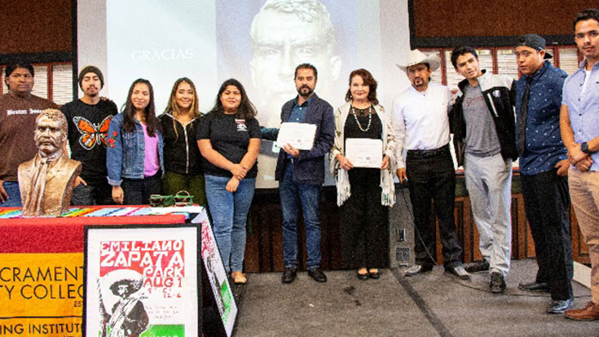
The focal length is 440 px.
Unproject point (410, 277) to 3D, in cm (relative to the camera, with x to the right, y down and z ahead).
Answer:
(80, 79, 315)

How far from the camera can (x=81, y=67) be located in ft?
11.8

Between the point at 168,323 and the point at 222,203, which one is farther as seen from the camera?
the point at 222,203

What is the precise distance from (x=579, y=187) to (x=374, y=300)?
128 cm

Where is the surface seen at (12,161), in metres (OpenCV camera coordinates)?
(-1.91, -0.05, 2.90)

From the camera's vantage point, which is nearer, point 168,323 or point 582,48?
point 168,323

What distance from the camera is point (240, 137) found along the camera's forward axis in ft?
9.84

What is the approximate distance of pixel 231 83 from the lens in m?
3.02

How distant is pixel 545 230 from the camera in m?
2.48

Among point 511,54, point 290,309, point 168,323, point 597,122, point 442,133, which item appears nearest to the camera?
point 168,323

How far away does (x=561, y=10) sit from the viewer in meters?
4.04

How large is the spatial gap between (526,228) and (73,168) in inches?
140

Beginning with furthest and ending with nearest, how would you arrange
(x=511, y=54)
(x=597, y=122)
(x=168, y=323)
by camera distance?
1. (x=511, y=54)
2. (x=597, y=122)
3. (x=168, y=323)

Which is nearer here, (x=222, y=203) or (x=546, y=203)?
(x=546, y=203)

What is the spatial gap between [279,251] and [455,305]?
1.57m

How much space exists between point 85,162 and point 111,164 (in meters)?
0.27

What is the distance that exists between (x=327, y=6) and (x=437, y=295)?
2414 mm

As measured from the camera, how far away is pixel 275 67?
361 centimetres

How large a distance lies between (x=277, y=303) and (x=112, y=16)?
2.69 m

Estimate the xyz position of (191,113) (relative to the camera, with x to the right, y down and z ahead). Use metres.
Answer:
(-0.78, -0.39, 3.13)

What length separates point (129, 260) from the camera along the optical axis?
5.90 ft

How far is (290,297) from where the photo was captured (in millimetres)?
2766

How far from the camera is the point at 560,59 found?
4.11 meters
